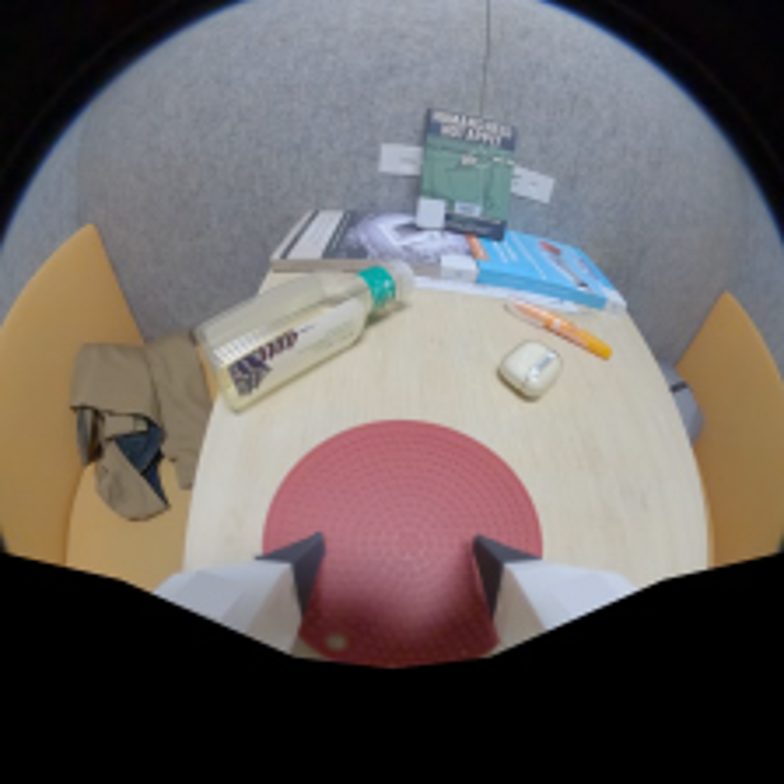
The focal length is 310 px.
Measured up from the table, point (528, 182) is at 12.8 centimetres.
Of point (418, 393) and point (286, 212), point (418, 393) is lower.
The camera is 18.3 centimetres above the table.
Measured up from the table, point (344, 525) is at 0.0 centimetres.
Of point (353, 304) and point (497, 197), point (353, 304) is lower.
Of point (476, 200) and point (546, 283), point (476, 200) is higher.
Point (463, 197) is 8.3 centimetres above the table.
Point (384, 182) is 8.3 centimetres above the table.
